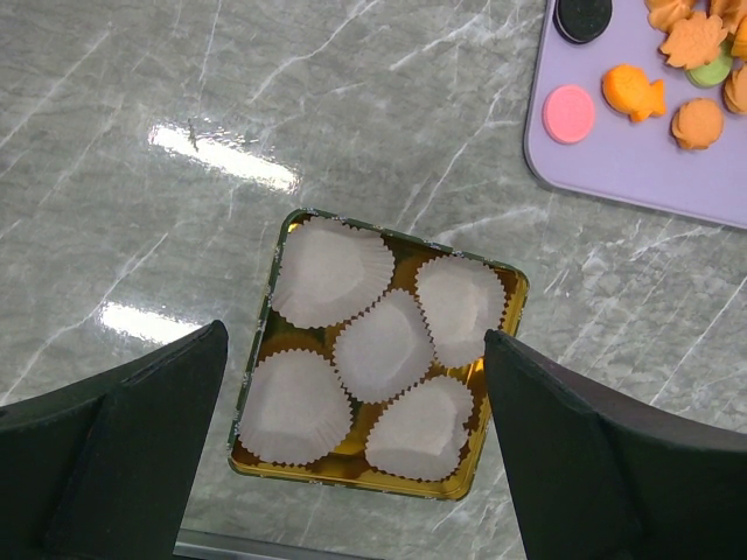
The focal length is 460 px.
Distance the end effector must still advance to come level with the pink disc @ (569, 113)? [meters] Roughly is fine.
0.25
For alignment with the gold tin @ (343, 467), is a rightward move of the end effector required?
no
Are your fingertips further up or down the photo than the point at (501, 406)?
up
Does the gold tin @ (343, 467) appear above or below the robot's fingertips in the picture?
below
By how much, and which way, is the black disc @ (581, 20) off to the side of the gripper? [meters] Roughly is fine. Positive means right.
0.16
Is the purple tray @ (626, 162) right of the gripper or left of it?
right
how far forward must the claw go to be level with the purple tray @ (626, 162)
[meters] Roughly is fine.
0.24
